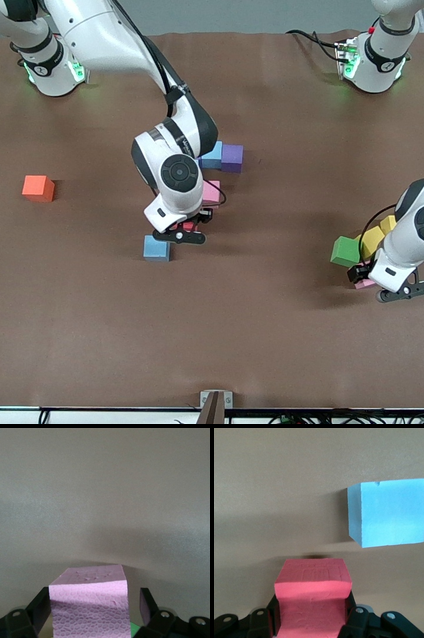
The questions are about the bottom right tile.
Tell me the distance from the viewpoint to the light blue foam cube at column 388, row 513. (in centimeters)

15.2 centimeters.

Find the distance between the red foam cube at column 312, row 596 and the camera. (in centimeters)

12.9 centimeters.

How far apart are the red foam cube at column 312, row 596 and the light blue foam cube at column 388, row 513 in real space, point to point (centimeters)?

9.8 centimeters.

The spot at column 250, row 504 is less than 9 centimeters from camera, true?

No.

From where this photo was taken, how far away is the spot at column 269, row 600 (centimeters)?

22.4 centimeters.

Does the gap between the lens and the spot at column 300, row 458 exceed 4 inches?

Yes.

